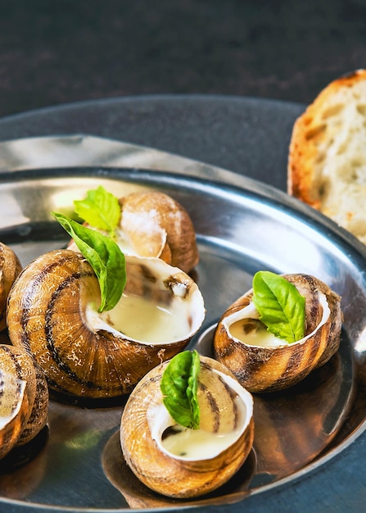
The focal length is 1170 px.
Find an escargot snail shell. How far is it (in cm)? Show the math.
Location: (91, 334)
Edge pixels: (7, 323), (202, 320)
Size in the image = sqrt((202 - 7)^2 + (323 - 320)^2) = 195 px
Physical size ≈ 3.9 cm
Distance from the camera = focal length * physical size / size in the image = 1170 * 3.9 / 195 = 23.4 cm
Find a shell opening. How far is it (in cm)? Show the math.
Location: (152, 305)
Edge pixels: (86, 318), (201, 296)
Size in the image = sqrt((201 - 86)^2 + (318 - 296)^2) = 117 px
Physical size ≈ 2.5 cm
Distance from the camera = focal length * physical size / size in the image = 1170 * 2.5 / 117 = 25.0 cm
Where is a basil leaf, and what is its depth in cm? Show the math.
Location: (99, 260)
Edge pixels: (56, 212), (120, 296)
Size in the image = sqrt((120 - 56)^2 + (296 - 212)^2) = 106 px
Physical size ≈ 2.2 cm
Distance from the camera = focal length * physical size / size in the image = 1170 * 2.2 / 106 = 24.3 cm
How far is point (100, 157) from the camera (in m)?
0.321
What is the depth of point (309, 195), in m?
0.327
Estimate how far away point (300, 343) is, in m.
0.236
